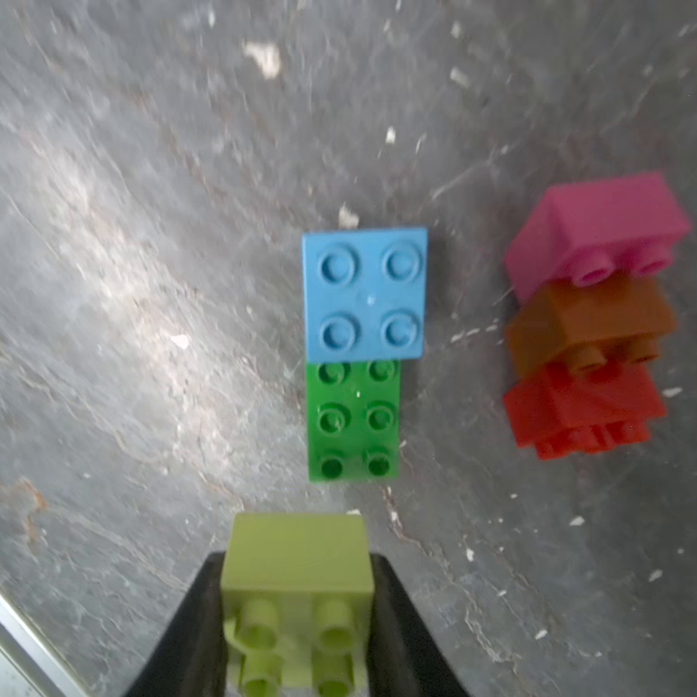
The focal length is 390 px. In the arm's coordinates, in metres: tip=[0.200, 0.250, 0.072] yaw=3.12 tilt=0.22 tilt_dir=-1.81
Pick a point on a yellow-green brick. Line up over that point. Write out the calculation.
Yellow-green brick: pixel (298, 552)
Spot straight below the gripper: (305, 572)
Offset right in the image ≈ -0.002 m
Offset up in the image ≈ 0.012 m
Image right, in the arm's axes = (cos(yaw), sin(yaw)) = (cos(3.12), sin(3.12)) = (-1.000, 0.022)
Image up, in the arm's axes = (-sin(yaw), cos(yaw)) = (-0.022, -1.000)
Move = offset right * image right + offset up * image up = -0.002 * (-1.000, 0.022) + 0.012 * (-0.022, -1.000) = (0.002, -0.012) m
Target = tip + move = (0.200, 0.250) + (0.002, -0.012) = (0.202, 0.238) m
Length of the move = sqrt(0.002^2 + (-0.012)^2) = 0.012 m
Lined up already (within 0.02 m)? 0.012 < 0.02, so yes
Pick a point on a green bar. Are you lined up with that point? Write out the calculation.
Green bar: pixel (355, 423)
Spot straight below the gripper: (305, 572)
Offset right in the image ≈ 0.019 m
Offset up in the image ≈ 0.017 m
Image right, in the arm's axes = (cos(yaw), sin(yaw)) = (cos(3.12), sin(3.12)) = (-1.000, 0.022)
Image up, in the arm's axes = (-sin(yaw), cos(yaw)) = (-0.022, -1.000)
Move = offset right * image right + offset up * image up = 0.019 * (-1.000, 0.022) + 0.017 * (-0.022, -1.000) = (-0.019, -0.017) m
Target = tip + move = (0.200, 0.250) + (-0.019, -0.017) = (0.181, 0.233) m
Length of the move = sqrt((-0.019)^2 + (-0.017)^2) = 0.025 m
Lined up (within 0.02 m)? 0.025 >= 0.02, so no
